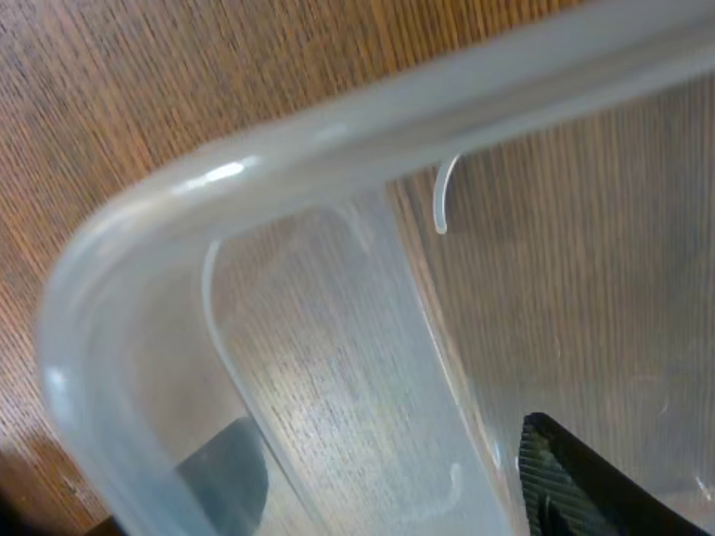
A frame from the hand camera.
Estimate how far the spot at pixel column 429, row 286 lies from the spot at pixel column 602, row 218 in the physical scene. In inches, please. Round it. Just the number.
2
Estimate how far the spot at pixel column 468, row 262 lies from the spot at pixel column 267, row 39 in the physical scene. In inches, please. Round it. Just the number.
3
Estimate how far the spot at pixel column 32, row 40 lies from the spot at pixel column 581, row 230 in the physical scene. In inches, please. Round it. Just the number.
6
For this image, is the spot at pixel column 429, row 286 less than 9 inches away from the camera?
yes
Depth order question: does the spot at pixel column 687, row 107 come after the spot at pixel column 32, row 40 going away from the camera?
no
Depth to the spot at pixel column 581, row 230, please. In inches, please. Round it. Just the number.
5
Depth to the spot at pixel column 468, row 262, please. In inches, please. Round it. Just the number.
5
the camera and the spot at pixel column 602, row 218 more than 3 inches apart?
yes
